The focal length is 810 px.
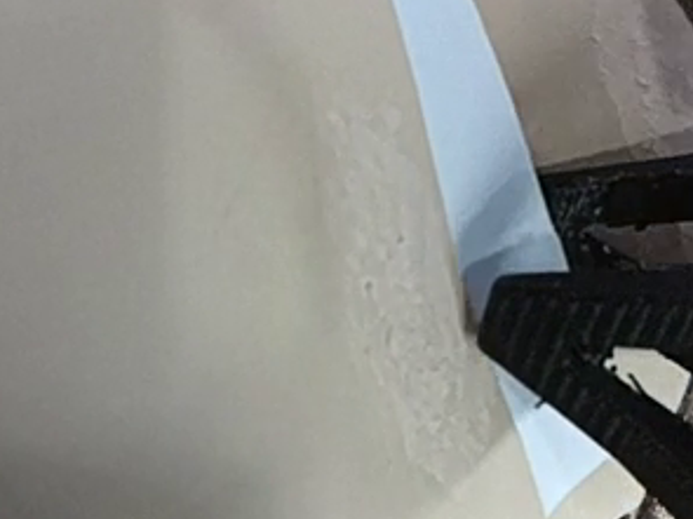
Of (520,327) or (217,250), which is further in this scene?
(520,327)

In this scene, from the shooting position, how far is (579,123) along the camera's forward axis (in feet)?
0.581

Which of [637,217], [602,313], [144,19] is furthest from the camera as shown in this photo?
[637,217]

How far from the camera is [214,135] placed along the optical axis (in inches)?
3.90

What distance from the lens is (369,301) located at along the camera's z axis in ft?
0.408

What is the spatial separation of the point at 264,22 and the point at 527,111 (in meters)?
0.073

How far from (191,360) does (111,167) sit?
0.087 feet

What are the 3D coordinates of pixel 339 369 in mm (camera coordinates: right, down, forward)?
(-1, 17, 121)

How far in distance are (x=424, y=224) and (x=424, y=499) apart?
50mm

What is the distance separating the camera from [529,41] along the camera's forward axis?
15.9 centimetres

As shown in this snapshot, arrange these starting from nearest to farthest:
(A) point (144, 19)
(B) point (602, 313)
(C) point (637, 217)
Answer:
1. (A) point (144, 19)
2. (B) point (602, 313)
3. (C) point (637, 217)

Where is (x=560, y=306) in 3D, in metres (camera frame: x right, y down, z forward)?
(0.033, 0.007, 0.122)

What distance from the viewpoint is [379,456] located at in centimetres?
13.0

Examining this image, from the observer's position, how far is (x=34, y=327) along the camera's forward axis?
0.271 ft

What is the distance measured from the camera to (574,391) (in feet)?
0.420

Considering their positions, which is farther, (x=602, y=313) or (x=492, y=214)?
(x=492, y=214)

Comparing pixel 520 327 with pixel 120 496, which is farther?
pixel 520 327

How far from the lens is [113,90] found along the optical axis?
8.8 cm

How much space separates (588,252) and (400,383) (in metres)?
0.051

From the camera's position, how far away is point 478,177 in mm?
145

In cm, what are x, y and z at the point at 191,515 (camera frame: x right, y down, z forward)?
(-2.0, 3.4, 10.2)

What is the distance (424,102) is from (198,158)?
0.048 metres
